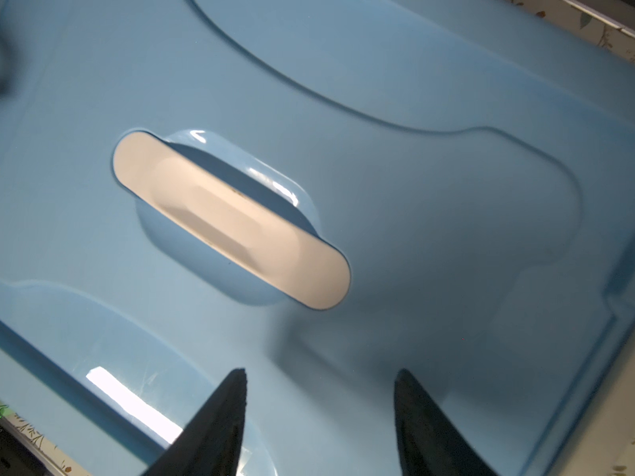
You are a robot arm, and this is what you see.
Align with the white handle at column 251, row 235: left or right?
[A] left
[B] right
A
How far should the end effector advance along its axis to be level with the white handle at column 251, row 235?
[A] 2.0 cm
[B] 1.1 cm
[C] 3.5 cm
C
